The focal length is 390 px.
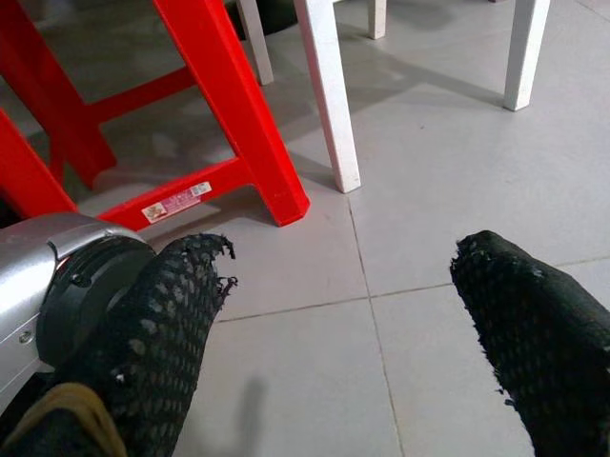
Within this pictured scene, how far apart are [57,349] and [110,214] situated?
332 millimetres

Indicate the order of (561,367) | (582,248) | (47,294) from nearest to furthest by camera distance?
(561,367), (47,294), (582,248)

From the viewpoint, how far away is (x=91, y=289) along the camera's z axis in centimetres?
20.9

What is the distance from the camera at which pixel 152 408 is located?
62 millimetres

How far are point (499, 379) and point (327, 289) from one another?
44.2 centimetres

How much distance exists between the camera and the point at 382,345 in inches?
17.77

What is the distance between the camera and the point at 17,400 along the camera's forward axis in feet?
0.670

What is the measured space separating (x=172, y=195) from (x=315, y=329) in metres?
0.257

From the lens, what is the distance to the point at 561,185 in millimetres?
540

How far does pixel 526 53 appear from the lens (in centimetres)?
60.7

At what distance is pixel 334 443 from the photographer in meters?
0.395

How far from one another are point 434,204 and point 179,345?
546mm

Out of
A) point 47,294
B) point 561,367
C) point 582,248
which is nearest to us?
point 561,367

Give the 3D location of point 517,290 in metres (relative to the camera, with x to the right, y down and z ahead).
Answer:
(0.042, 0.013, 0.074)

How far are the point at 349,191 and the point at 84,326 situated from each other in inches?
18.70

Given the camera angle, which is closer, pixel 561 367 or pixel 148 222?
pixel 561 367

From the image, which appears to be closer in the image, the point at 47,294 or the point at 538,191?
the point at 47,294

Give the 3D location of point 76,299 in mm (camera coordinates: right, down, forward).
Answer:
(-116, 40, 203)

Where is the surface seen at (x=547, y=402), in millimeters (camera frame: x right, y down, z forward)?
(42, 31, 66)

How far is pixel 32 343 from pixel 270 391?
0.296 m

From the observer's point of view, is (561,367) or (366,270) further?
(366,270)

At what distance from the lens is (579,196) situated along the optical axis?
0.520 metres

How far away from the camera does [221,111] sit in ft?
1.523
